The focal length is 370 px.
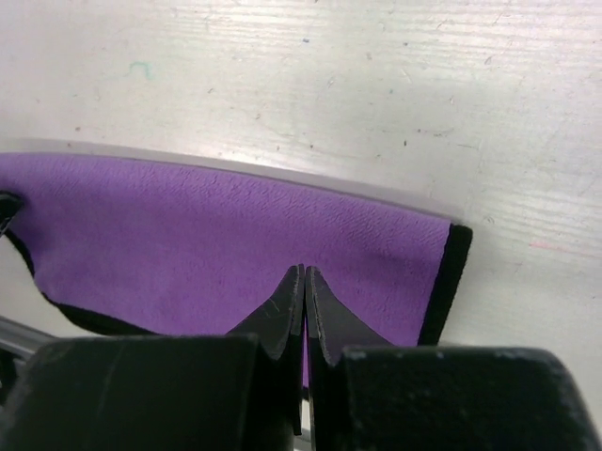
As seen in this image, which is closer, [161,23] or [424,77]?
[424,77]

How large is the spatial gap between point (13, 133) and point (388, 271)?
0.266 metres

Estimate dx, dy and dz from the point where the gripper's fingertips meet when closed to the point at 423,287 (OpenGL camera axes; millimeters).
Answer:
(56, -9, -25)

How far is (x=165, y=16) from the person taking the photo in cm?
18.7

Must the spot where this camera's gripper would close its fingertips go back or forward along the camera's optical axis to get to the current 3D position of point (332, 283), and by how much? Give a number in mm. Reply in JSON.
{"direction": "forward", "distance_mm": 46}

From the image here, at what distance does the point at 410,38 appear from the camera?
0.511ft

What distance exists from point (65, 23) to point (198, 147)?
104 mm

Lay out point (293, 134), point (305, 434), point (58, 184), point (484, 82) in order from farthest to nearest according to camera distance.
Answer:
point (305, 434)
point (58, 184)
point (293, 134)
point (484, 82)

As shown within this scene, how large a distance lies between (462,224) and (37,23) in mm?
262

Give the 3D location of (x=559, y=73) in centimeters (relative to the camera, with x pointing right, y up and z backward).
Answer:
(9.8, 6.2, -14.4)

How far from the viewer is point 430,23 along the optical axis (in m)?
0.151

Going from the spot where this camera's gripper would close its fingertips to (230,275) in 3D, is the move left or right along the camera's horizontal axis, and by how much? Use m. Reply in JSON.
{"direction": "left", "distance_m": 0.046}

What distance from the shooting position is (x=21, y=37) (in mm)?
220

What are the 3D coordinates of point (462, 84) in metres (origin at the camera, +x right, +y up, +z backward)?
(0.065, 0.062, -0.156)

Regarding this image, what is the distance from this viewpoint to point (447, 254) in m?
0.164

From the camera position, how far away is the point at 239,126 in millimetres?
195

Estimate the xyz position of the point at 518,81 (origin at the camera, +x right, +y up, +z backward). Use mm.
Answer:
(85, 61, -149)

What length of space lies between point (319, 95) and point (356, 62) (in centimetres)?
2.3

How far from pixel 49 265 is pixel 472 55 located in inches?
11.89

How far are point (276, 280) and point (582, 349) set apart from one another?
15.9cm

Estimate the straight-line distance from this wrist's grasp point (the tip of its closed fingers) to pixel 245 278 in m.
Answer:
0.082

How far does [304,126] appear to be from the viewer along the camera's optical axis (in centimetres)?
18.4

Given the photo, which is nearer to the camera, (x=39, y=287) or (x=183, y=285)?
(x=183, y=285)

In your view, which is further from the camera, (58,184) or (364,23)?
(58,184)

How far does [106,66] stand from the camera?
0.683 ft

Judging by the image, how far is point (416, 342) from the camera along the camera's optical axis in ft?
0.620

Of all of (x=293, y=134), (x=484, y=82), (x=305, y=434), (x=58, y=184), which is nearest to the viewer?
(x=484, y=82)
